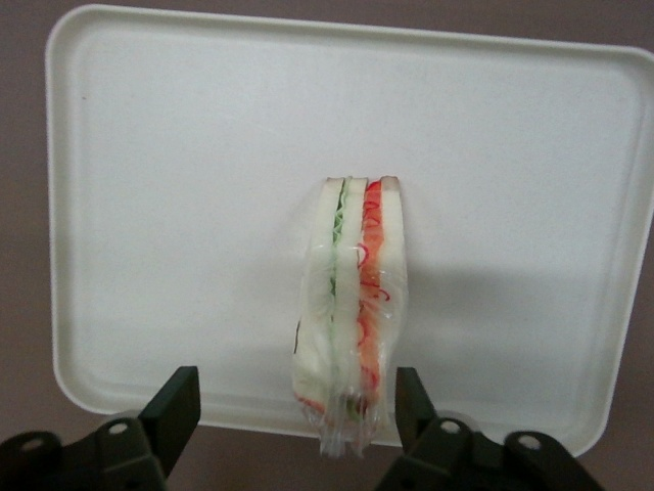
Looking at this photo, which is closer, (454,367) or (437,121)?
(437,121)

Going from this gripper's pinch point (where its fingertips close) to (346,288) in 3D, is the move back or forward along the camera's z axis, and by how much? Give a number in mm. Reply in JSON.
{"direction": "forward", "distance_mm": 34}

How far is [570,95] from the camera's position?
239 millimetres

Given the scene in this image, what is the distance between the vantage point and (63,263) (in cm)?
26.9

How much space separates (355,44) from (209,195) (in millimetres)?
131

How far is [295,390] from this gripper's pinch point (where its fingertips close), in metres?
0.031

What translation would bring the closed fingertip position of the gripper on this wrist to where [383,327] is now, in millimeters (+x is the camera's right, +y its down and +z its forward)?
(38, -15, 29)

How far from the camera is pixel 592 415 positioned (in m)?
0.271

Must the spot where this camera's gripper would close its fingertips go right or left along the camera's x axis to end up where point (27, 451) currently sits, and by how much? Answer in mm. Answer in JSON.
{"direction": "left", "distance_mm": 62}

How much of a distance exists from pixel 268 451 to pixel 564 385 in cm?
21.3

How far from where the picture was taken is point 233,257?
10.39 inches

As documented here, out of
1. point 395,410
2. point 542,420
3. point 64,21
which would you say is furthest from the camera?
point 542,420

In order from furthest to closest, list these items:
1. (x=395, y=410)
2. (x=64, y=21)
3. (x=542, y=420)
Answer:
(x=542, y=420) → (x=64, y=21) → (x=395, y=410)

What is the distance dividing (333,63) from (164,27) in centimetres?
10.7

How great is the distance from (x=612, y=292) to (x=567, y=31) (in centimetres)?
16.4

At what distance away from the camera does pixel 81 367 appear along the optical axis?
28.1cm

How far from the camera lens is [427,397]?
0.127 m

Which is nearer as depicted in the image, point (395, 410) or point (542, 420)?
point (395, 410)

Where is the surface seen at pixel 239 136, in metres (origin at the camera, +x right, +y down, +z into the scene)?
(-0.057, -0.072, 0.251)

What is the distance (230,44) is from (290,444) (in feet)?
0.892

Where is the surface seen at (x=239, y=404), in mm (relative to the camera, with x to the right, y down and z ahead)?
(-64, 109, 281)

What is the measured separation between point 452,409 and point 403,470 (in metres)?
0.211

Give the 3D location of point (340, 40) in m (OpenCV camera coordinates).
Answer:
(0.007, -0.128, 0.240)

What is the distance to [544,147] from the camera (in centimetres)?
24.4

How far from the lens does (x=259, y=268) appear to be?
0.867ft

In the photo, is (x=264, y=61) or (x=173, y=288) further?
(x=173, y=288)

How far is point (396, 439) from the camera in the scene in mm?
279
